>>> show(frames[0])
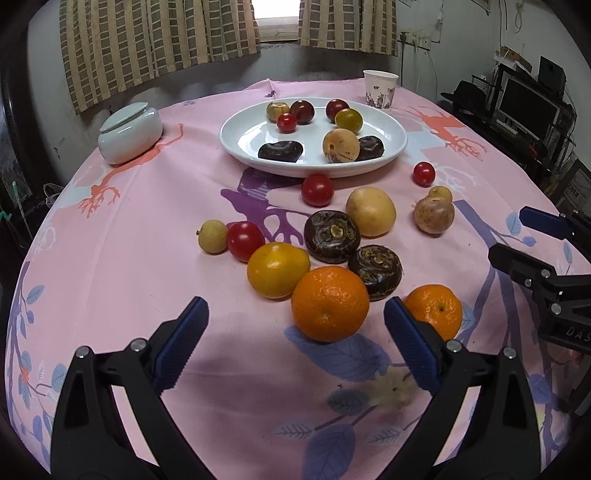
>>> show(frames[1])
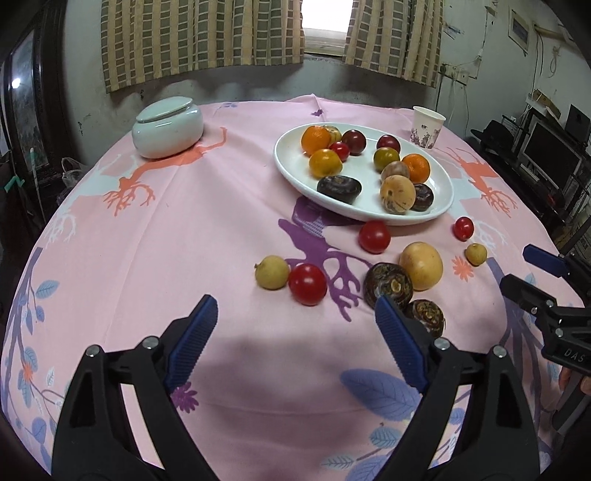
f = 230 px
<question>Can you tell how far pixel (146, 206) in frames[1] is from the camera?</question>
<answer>9.3 inches</answer>
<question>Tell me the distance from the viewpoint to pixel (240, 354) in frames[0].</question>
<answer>5.1 inches</answer>
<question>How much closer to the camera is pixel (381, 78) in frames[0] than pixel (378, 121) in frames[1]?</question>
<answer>4.8 inches</answer>
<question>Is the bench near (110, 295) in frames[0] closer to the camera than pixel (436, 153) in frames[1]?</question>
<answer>yes</answer>
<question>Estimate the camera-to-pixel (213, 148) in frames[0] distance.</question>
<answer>11.9 inches</answer>
